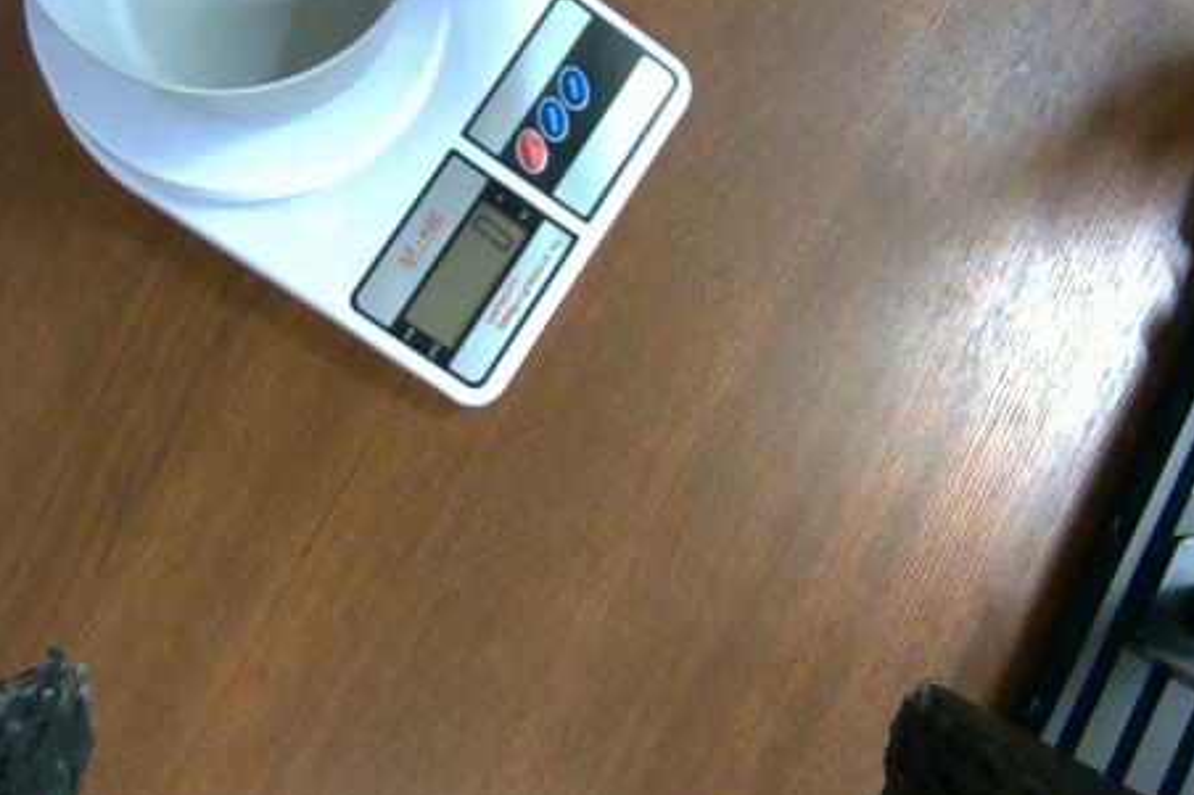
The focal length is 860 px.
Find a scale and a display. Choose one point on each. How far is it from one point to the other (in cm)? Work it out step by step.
Scale: pixel (416, 204), depth ≈ 30.3 cm
Display: pixel (487, 244), depth ≈ 30.7 cm
Gap in the image plane ≈ 2.8 cm
Depth gap = 30.7 − 30.3 = 0.4 cm
Total distance = √(gap in the image plane² + depth gap²) = √(2.8² + 0.4²) = 2.8 cm
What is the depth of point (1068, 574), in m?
0.33
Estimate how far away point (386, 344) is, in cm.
30.1
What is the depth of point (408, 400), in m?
0.32
